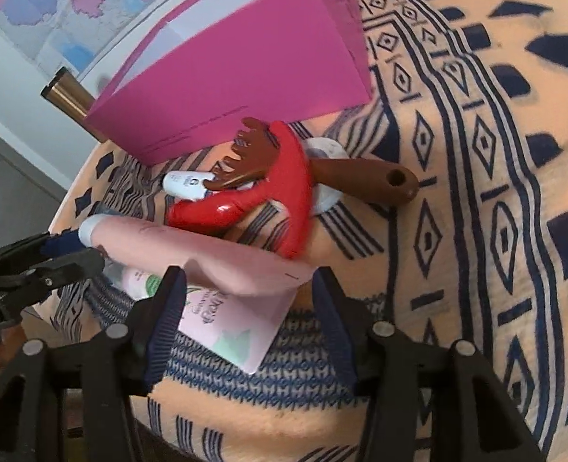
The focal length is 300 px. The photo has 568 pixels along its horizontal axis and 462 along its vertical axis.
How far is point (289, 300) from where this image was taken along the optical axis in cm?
15.5

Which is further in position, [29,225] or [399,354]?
[29,225]

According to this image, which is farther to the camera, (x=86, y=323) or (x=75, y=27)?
(x=75, y=27)

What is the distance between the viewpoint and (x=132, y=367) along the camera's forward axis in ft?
0.215

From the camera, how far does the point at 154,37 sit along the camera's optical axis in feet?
1.129

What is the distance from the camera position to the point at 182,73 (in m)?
0.194

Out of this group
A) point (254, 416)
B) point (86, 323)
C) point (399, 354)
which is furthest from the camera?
point (86, 323)

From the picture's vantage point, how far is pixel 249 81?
197 mm

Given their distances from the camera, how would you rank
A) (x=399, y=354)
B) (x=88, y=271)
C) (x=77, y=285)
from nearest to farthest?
(x=399, y=354) → (x=88, y=271) → (x=77, y=285)

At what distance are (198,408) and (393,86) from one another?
25.2cm

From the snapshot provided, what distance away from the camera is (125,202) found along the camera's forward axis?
32.2cm

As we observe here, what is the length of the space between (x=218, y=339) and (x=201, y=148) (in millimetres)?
206

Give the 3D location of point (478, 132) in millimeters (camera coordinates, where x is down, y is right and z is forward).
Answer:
(-53, 117, 140)

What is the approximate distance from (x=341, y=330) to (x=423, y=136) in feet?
0.438

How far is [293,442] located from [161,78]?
260 millimetres

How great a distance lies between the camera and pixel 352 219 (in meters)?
0.162

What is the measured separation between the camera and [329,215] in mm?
172

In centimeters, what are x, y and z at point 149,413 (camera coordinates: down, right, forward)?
(12.8, -8.6, 15.9)

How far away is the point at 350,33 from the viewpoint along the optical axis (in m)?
0.180

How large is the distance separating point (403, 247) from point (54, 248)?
0.794ft

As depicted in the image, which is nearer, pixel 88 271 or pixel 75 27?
pixel 88 271

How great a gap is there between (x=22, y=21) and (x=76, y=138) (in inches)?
21.38

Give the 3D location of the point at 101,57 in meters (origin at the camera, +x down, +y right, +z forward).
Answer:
(-0.397, -0.416, 0.503)
